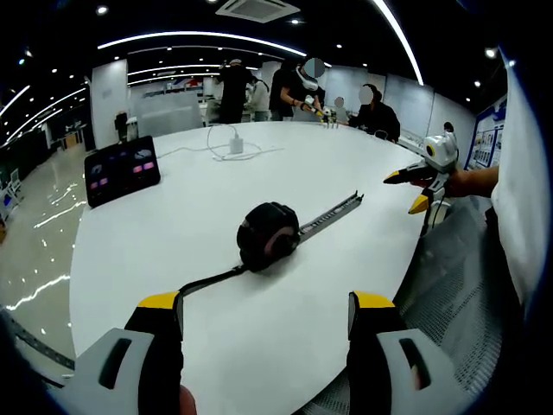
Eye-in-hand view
The case seen at (269,235) lies at roughly 21.1 cm from the camera.
The spot at pixel (139,125) sits 80.0 cm from the camera.
Relative to the camera, the spot at pixel (332,183) sits at a depth of 50.5 cm.
Along the camera's viewing axis, the spot at pixel (161,74) is 393.0 cm out.
The spot at pixel (199,194) lies at roughly 40.1 cm from the camera.
Comparing the spot at pixel (160,156) and the spot at pixel (418,210), the smaller distance from the camera belongs to the spot at pixel (418,210).
A straight line from the case seen at (269,235) to the spot at pixel (332,183) would be 36.0 cm long.
